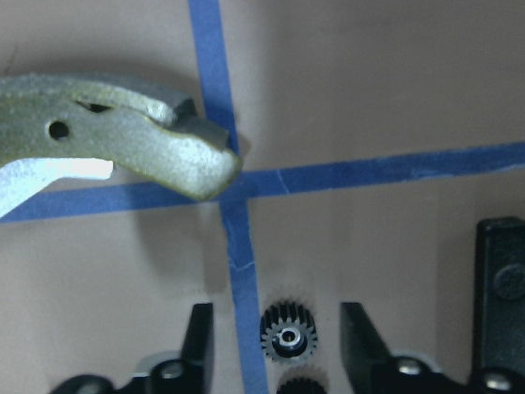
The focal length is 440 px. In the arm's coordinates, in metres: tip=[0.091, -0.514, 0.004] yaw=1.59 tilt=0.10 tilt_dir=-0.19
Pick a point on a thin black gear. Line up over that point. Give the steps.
Thin black gear: at (289, 334)
Going straight down, the gripper lands at: (275, 317)
Error right in the image ≈ 0.005 m
Error up in the image ≈ -0.007 m
Image right, in the arm's axes = (cos(yaw), sin(yaw)) = (cos(1.59), sin(1.59)) = (-0.019, 1.000)
Image up, in the arm's axes = (-sin(yaw), cos(yaw)) = (-1.000, -0.019)
Move = error right · image right + error up · image up = 0.005 · (-0.019, 1.000) + (-0.007) · (-1.000, -0.019) = (0.007, 0.005) m
Target = tip + move = (0.091, -0.514) + (0.007, 0.005) = (0.098, -0.509) m
Length of the move = √(0.007² + 0.005²) = 0.009 m
Lined up before moving (within 0.02 m)? 0.009 < 0.02, so yes
